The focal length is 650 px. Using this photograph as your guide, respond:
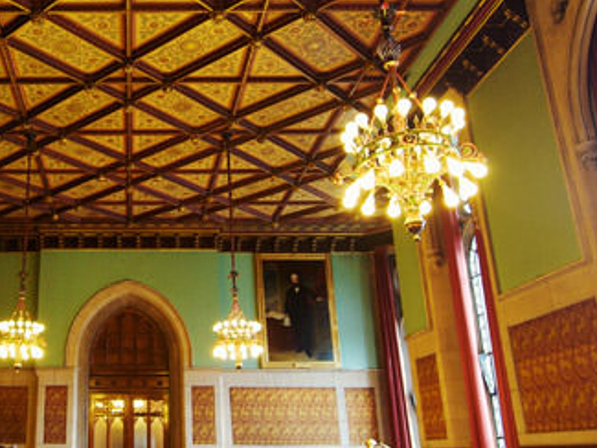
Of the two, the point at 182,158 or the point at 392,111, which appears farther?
the point at 182,158

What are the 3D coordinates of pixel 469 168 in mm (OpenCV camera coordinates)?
(1052, -379, 4974)

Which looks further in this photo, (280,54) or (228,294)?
(228,294)

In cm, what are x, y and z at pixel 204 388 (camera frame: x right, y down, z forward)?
(-209, 345, 1345)

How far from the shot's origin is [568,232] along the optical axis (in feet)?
22.7

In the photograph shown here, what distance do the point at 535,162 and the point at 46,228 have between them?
978 cm

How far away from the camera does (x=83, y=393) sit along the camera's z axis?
13.0 meters

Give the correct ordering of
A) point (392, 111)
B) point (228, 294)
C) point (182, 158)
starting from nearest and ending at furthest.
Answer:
1. point (392, 111)
2. point (182, 158)
3. point (228, 294)

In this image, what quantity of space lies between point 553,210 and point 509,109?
1306mm

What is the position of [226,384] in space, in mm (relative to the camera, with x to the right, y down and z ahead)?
(-1647, 3375, 13600)

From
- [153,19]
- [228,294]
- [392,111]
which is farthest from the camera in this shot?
[228,294]

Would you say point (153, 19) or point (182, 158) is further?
point (182, 158)

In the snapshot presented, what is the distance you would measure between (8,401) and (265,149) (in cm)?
726

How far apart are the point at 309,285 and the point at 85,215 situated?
515 centimetres

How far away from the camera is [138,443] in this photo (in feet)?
44.9

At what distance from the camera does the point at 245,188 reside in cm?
1314

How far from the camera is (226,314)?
46.1 feet

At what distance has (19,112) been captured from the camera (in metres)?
9.30

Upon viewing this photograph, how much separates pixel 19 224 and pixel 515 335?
393 inches

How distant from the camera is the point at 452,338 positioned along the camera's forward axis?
9.64 metres

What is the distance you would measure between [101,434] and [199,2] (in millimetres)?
9790

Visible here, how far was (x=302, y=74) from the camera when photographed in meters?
9.47

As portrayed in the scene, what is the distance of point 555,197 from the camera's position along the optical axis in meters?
7.10
